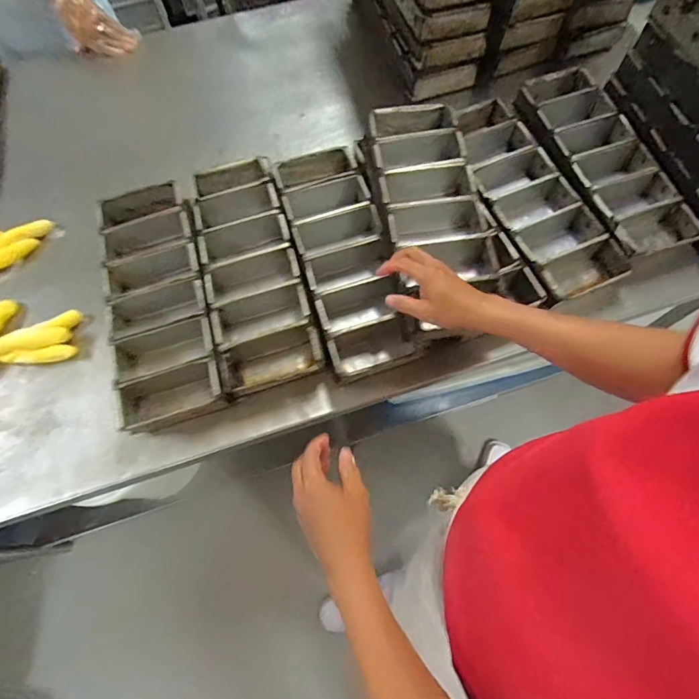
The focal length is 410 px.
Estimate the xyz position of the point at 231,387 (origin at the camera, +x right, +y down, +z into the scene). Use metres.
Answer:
(-0.187, 0.060, 0.656)

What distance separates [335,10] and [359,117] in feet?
1.28

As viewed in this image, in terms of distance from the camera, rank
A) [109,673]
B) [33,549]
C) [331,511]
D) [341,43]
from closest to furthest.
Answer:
1. [331,511]
2. [341,43]
3. [33,549]
4. [109,673]

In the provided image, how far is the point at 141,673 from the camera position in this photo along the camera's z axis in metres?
1.38

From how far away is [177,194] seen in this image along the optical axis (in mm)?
813

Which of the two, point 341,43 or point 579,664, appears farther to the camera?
point 341,43

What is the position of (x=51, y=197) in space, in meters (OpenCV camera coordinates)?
(-0.620, -0.317, 0.863)

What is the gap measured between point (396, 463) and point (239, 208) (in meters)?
0.96

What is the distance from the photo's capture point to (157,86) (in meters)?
1.04

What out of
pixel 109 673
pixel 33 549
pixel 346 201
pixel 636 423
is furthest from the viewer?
pixel 109 673

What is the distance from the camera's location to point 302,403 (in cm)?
71.4

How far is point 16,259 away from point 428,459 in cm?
124.8

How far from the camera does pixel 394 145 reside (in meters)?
0.76

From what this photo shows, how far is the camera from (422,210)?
2.323 ft

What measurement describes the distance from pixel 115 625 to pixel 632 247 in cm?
182.2

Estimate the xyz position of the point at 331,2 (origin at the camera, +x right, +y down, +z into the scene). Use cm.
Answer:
(-4.9, -92.2, 110.0)

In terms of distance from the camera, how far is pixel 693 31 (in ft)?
2.36

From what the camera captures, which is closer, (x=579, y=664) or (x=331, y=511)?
(x=579, y=664)

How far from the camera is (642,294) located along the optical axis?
0.78m

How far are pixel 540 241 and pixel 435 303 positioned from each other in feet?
1.35

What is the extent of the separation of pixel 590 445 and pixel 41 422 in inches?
32.50

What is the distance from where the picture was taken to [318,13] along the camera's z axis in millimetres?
1065

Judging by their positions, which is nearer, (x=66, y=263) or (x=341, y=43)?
(x=66, y=263)
